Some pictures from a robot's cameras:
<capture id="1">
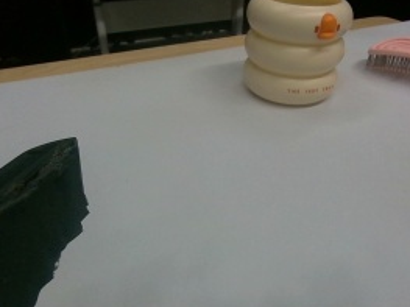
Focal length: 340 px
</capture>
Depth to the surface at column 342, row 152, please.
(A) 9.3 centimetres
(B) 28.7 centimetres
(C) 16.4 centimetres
B
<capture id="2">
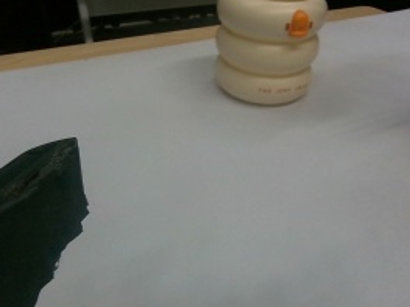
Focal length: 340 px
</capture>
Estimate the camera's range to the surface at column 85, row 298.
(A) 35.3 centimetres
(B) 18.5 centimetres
B
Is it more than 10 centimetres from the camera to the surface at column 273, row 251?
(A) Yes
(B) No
A
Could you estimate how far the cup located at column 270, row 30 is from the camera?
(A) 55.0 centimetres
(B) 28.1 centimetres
B
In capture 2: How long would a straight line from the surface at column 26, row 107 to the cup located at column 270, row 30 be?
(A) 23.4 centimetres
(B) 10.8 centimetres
A
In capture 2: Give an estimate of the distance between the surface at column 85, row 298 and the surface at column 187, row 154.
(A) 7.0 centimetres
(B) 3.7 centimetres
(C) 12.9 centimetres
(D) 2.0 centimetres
C
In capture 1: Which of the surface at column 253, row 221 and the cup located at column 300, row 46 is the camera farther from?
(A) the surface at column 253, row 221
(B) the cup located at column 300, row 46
B
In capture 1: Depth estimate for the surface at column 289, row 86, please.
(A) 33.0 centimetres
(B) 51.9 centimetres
A
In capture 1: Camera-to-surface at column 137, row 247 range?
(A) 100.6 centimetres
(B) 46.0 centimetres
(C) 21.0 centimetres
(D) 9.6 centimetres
C
